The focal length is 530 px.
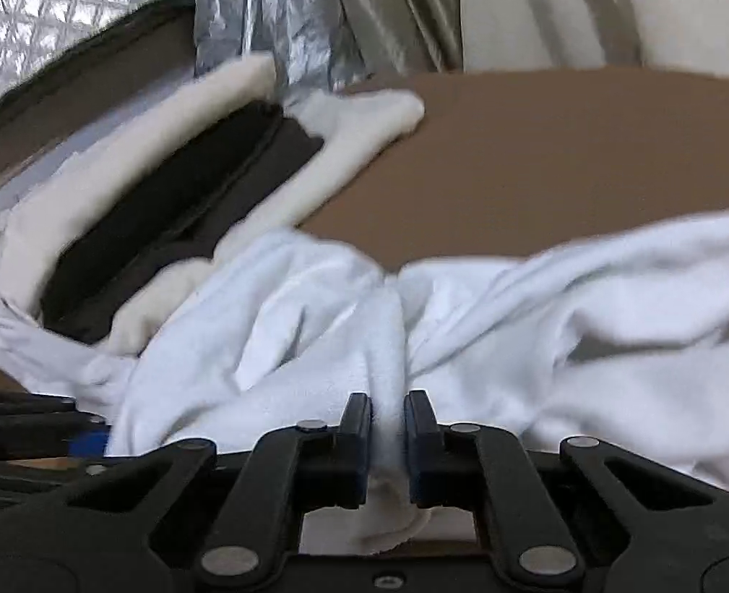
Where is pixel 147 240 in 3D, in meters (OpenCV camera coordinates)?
(-0.201, -0.051, 0.472)

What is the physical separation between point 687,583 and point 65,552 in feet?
0.244

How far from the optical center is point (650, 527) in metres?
0.059

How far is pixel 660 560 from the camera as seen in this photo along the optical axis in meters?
0.052

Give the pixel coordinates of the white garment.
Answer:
[608, 333]

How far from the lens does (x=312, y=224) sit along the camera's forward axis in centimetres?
49.7

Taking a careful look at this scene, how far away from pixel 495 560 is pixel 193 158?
48.3cm

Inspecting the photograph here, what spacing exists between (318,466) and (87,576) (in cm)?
4.9

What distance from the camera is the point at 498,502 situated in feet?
0.233

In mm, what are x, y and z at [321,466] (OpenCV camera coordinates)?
(-8, 30, 94)

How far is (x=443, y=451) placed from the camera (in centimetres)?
9.8

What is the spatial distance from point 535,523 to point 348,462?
0.039m

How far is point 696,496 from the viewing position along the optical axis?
67mm

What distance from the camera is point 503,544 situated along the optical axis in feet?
0.199

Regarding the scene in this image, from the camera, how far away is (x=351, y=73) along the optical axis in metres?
1.177
